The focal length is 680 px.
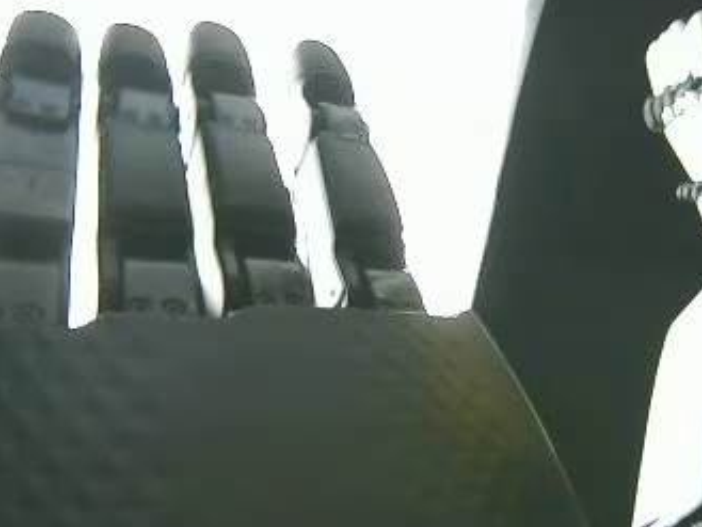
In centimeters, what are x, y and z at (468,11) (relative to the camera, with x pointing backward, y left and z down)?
(-64.4, -11.2, -24.0)

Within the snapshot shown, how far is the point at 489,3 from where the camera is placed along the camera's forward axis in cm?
65.9

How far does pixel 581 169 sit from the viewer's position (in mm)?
812

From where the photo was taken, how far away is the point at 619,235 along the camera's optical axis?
2.673ft

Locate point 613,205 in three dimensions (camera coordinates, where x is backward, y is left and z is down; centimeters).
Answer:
(-81.1, -32.1, -7.1)

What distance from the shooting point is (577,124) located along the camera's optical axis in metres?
0.80

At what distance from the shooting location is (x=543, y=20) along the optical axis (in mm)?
728

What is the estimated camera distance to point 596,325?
2.727 ft

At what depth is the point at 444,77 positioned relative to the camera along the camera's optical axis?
0.66 meters

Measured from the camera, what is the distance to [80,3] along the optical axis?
420 mm

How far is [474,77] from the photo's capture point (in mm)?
686
